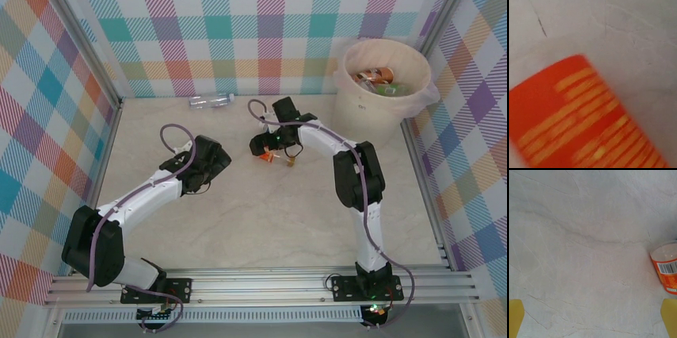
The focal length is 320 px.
### which one is more distant the spot at pixel (525, 56) or the spot at pixel (650, 162)
The spot at pixel (525, 56).

### What's the distance from my viewpoint to the spot at pixel (535, 157)?
9.1cm.

### What is the distance between the spot at pixel (525, 56) and the spot at pixel (665, 140), measured point to point?
7.7cm.

### If I drew a straight line from the spot at pixel (625, 62) to the spot at pixel (650, 162), how long would it be?
6.0cm.

### What is the distance between the camera and the spot at pixel (644, 24)?
14.9cm.

### Is the spot at pixel (519, 122) more than 4cm from where the picture was taken?
Yep.

